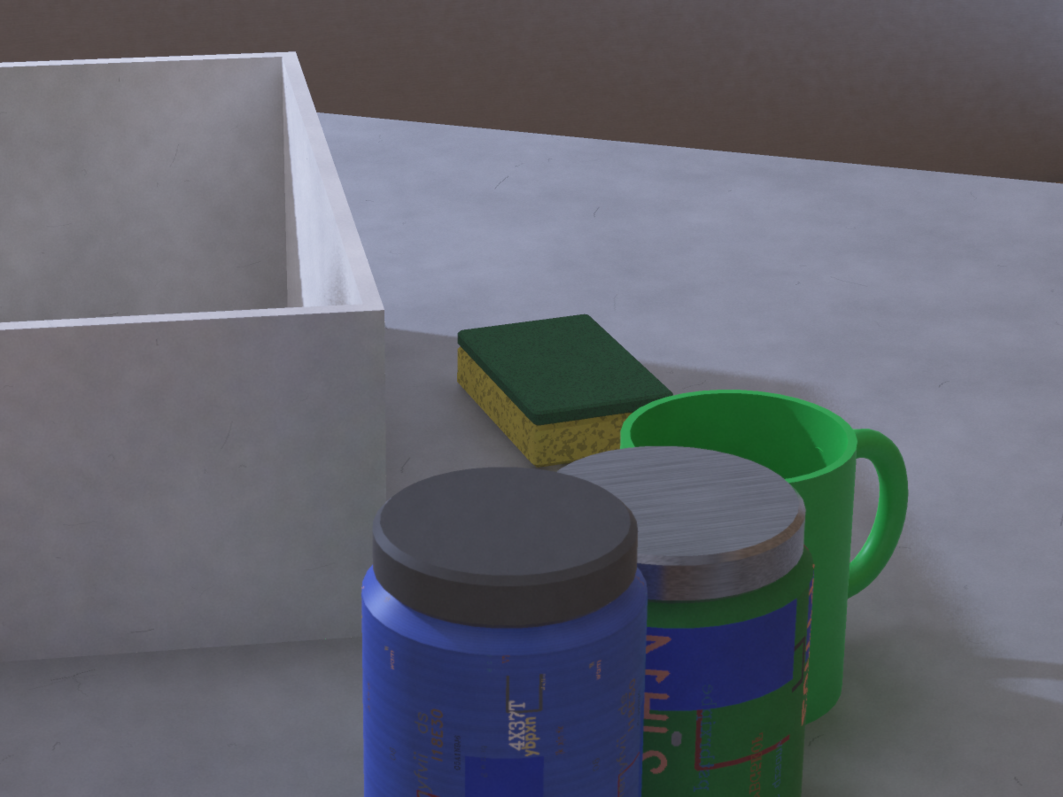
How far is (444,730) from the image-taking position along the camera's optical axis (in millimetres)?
736

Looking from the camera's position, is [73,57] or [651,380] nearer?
[651,380]

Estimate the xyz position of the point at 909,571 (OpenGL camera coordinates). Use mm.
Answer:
(136, -62, -1038)

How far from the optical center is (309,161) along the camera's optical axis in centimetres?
110.7

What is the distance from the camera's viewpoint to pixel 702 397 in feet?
3.145

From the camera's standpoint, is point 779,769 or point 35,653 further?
point 35,653

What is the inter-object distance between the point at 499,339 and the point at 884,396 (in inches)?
6.34

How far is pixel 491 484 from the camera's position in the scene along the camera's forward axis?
770mm

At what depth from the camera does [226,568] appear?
96.8cm

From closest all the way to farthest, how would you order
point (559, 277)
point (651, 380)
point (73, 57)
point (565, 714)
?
point (565, 714)
point (651, 380)
point (559, 277)
point (73, 57)

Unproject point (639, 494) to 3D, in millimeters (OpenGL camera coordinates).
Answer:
(32, -28, -844)

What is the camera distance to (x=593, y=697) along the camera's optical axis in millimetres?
737

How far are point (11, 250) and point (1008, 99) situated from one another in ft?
10.596

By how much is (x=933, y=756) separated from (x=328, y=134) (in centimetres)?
67.3

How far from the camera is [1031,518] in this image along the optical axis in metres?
1.080

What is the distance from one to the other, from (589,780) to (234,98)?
0.534 metres

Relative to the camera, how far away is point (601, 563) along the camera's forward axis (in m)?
0.729
